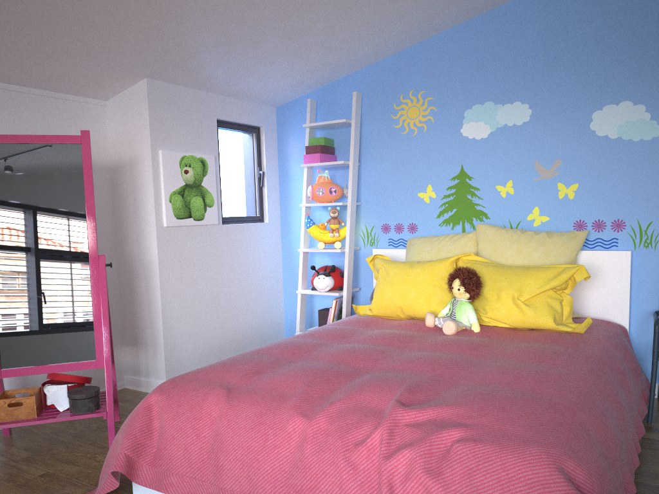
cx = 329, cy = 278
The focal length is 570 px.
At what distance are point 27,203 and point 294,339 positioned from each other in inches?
55.0

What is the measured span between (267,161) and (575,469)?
3.17 meters

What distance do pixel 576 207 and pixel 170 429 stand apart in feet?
8.17

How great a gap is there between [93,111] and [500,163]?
2.43m

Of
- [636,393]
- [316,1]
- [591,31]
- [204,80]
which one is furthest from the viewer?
[204,80]

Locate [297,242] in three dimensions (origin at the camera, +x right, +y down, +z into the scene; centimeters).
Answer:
(-24, -27, 426)

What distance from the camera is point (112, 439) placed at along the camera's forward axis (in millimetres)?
2654

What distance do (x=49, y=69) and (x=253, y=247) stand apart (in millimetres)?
1700

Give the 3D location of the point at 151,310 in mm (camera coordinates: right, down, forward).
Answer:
(-1061, 191, 3399)

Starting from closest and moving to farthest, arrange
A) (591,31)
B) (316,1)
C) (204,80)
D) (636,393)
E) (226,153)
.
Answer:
1. (636,393)
2. (316,1)
3. (591,31)
4. (204,80)
5. (226,153)

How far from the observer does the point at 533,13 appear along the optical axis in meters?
3.23

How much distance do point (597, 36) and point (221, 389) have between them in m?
2.71

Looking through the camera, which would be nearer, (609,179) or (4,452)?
(4,452)

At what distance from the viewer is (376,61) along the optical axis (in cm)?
375

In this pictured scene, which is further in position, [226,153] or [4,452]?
[226,153]

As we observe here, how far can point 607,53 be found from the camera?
306 cm

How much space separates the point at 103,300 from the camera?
107 inches

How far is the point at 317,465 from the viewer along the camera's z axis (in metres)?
1.68

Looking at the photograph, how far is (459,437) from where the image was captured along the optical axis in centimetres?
158

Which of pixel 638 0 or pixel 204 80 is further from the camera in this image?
pixel 204 80

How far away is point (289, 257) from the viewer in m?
4.31

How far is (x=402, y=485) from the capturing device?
5.01 feet

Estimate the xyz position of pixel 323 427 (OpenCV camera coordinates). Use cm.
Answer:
(-2, 46, 176)
